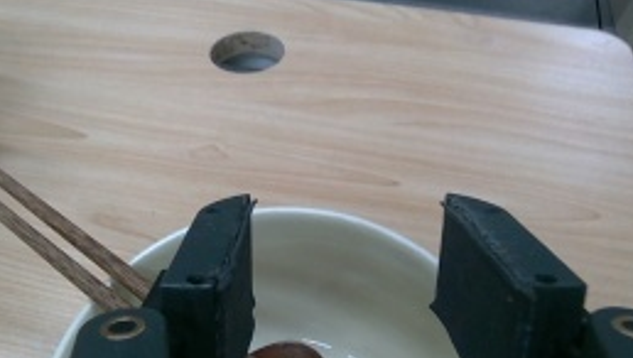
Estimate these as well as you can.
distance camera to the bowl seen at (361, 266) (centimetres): 17.3
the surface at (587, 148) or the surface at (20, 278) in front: surface at (20, 278)
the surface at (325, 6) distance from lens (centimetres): 39.9
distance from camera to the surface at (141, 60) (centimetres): 35.0
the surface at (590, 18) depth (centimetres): 152.3
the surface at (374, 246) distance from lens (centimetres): 16.7
